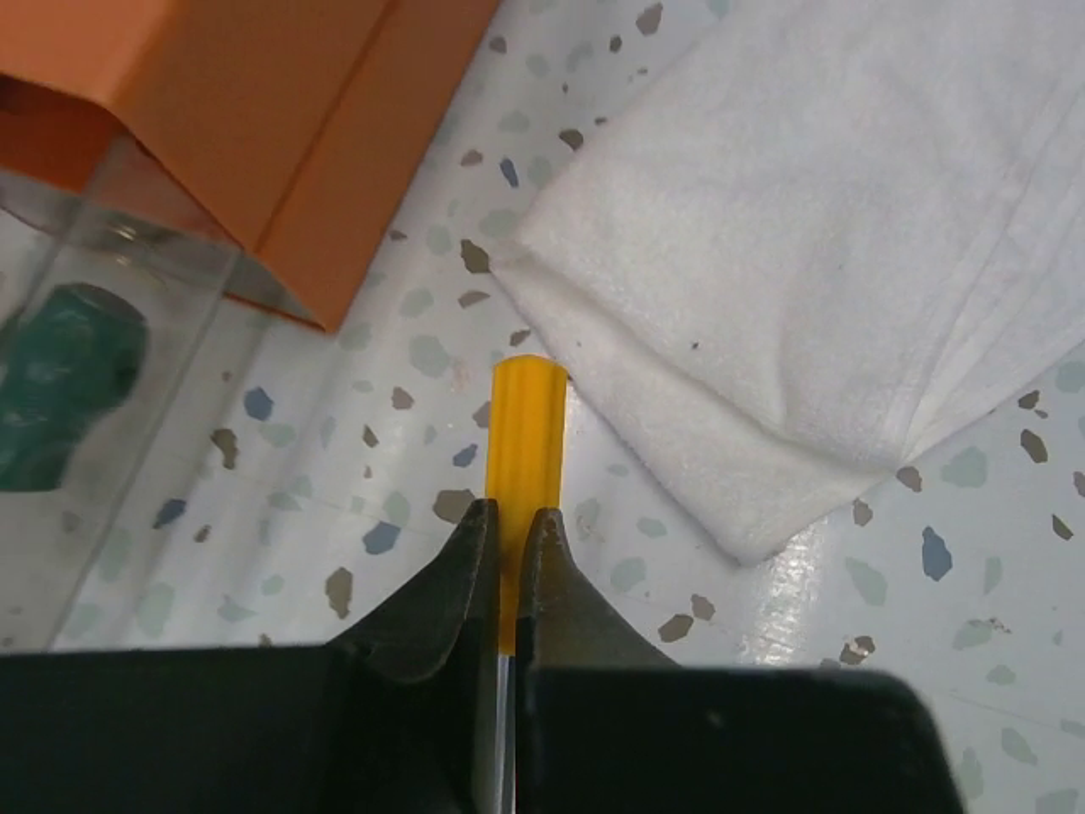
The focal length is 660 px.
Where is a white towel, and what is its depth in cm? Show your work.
Position in the image: (811, 255)
Edge pixels: (710, 34), (989, 407)
Size in the image = √((989 - 710)² + (407 - 34)²) = 466 px
Physical size ≈ 20.3 cm
Depth = focal length · physical size / size in the image = 660 · 20.3 / 466 = 28.8 cm
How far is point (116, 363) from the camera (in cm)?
19.0
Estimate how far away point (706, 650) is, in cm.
24.6
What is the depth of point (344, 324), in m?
0.291
